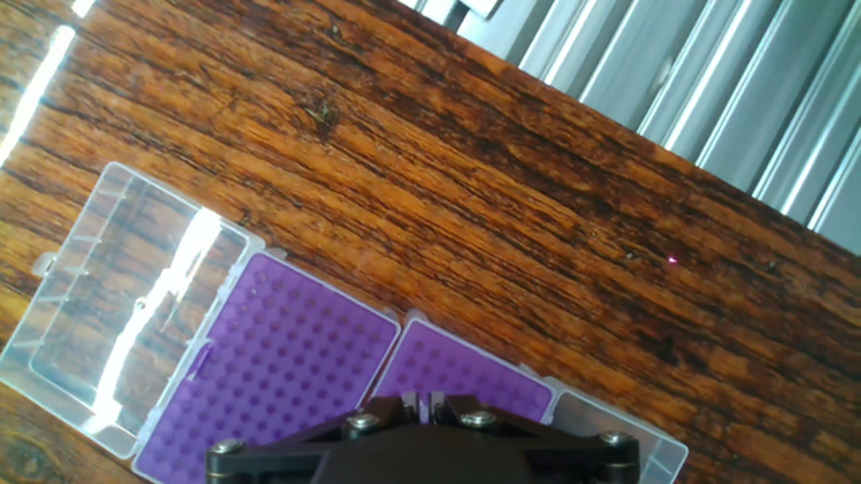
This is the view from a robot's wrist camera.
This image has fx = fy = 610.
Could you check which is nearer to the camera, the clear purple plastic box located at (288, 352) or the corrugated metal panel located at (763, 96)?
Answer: the clear purple plastic box
